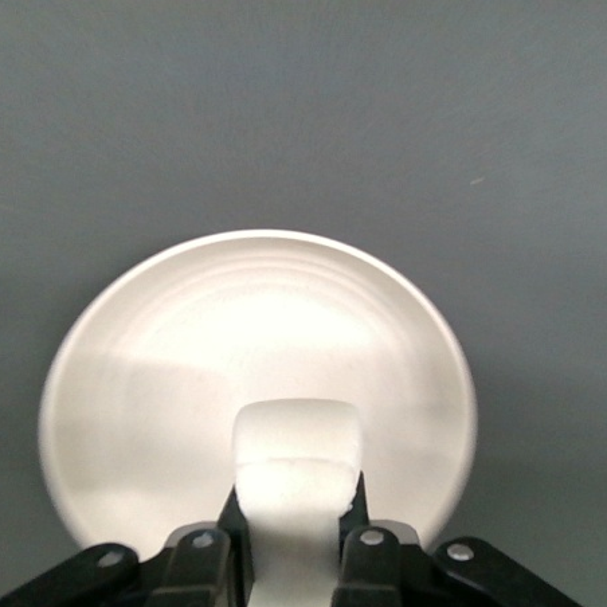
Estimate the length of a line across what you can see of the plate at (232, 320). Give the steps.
True size ~ 19.7 cm
Edges: (42, 402), (470, 379)
Apparent size = sqrt((470 - 42)**2 + (402 - 379)**2) = 429 px
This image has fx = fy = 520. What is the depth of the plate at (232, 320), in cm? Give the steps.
Distance from the camera = focal length * true size / apparent size = 520 * 19.7 / 429 = 23.9 cm
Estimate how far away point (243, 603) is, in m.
0.129
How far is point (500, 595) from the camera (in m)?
0.097
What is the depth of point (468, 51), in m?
0.240
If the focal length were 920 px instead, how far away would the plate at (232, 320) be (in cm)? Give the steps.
Distance from the camera = focal length * true size / apparent size = 920 * 19.7 / 429 = 42.2 cm
